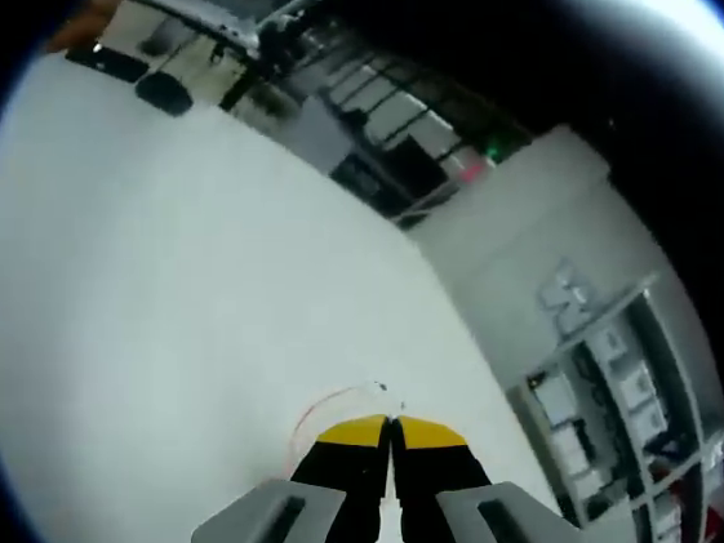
1. At what distance from the camera does the bag seen at (x=337, y=403) appear? Reply in plain English.
I'd say 218 mm.
2. farther from camera: pixel (x=341, y=374) than pixel (x=232, y=351)?
Yes.
3. How far away does pixel (x=556, y=321) sit from the point where this was shot? Reply in plain English.
Pixel (x=556, y=321) sits about 1929 mm away.
4. Distance of pixel (x=449, y=227) from the lens? Reply in plain English.
About 2470 mm.
5. With pixel (x=378, y=439) as zero, what's the depth of pixel (x=531, y=310)? Reply in plain English.
Just about 1994 mm.
6. Depth of pixel (x=380, y=133) from the viewer? Reply in plain English.
I'd say 3920 mm.
